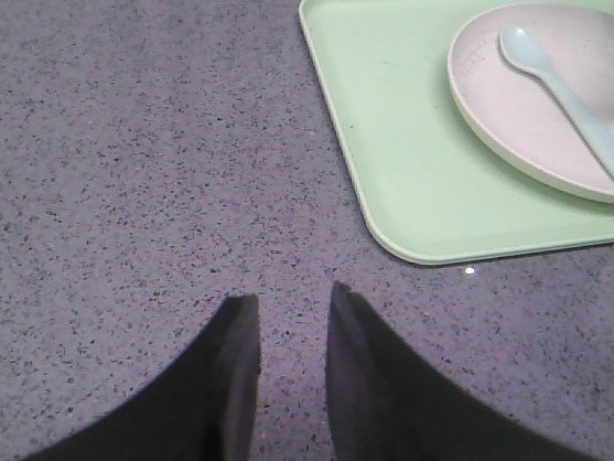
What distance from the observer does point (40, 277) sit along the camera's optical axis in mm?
283

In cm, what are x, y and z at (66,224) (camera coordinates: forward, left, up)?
(30.3, 13.5, 0.3)

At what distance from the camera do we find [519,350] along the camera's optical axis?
288mm

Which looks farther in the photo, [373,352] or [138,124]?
[138,124]

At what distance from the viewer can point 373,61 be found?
410 mm

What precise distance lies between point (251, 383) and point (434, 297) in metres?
0.206

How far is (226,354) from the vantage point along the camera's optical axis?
0.090 metres

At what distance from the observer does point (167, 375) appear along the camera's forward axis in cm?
8.3

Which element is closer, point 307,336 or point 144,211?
point 307,336

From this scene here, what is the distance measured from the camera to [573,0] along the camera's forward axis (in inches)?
19.17

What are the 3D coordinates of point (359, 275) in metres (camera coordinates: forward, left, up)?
(0.304, -0.029, -0.025)

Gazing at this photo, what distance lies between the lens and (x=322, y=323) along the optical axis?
28.5cm

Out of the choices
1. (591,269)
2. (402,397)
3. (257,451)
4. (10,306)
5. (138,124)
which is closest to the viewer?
(402,397)

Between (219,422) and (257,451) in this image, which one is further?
(257,451)

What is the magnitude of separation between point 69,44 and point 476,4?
0.336 meters

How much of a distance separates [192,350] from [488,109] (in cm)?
34.4

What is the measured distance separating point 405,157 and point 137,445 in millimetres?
313

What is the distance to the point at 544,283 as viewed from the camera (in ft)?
1.026

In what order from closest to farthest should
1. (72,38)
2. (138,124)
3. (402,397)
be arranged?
1. (402,397)
2. (138,124)
3. (72,38)

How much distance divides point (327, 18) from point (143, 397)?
1.351 feet

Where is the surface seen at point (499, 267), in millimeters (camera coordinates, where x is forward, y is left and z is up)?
(316, -111, -21)

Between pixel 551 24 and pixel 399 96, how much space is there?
0.494ft

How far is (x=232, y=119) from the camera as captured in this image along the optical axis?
363 millimetres
